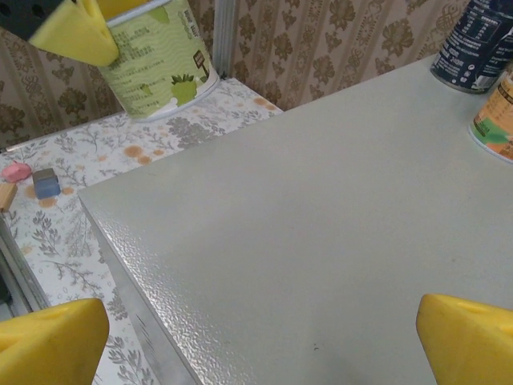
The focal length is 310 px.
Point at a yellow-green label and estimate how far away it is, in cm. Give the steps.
Location: (161, 70)
Edges: (108, 82), (202, 42)
Apparent size = sqrt((202 - 108)**2 + (82 - 42)**2) = 102 px
Physical size ~ 6.7 cm
Distance from the camera = focal length * physical size / apparent size = 310 * 6.7 / 102 = 20.4 cm
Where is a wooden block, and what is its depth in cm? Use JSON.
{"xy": [8, 188], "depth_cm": 57.5}
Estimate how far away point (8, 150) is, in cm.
66.1
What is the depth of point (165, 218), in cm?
18.0
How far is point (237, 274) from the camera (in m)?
0.163
